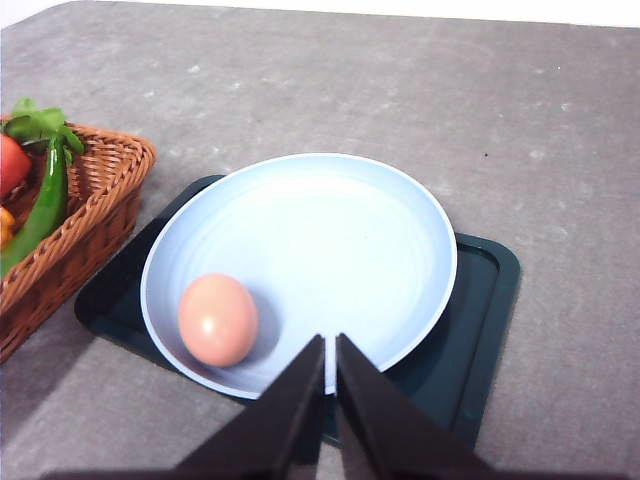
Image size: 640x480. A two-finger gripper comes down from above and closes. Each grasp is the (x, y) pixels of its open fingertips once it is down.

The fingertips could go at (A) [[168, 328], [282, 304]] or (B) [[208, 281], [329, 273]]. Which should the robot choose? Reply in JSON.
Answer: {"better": "A", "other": "slips"}

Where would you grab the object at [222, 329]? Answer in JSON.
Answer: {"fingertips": [[170, 337], [282, 327]]}

